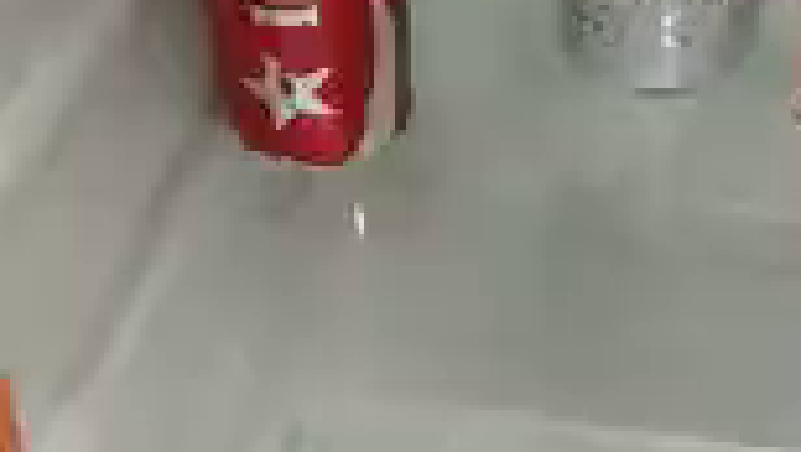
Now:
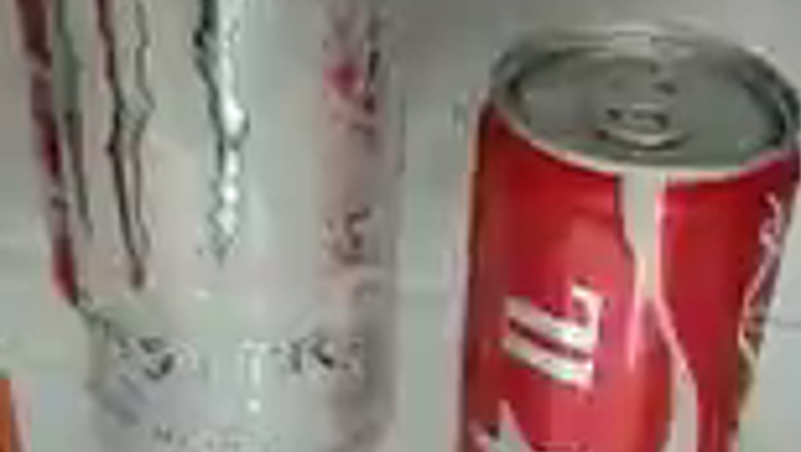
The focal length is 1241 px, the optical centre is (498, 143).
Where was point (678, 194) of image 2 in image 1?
out of view
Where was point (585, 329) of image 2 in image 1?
out of view
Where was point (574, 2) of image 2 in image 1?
out of view
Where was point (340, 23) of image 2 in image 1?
out of view
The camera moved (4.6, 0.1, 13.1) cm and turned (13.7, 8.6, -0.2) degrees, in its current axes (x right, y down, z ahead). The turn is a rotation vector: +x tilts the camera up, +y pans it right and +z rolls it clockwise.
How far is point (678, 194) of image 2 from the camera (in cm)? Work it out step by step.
In image 1: out of view, so can't triangulate
Depth ≈ 19.8 cm
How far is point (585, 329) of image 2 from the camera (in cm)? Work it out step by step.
In image 1: out of view, so can't triangulate
Depth ≈ 20.9 cm
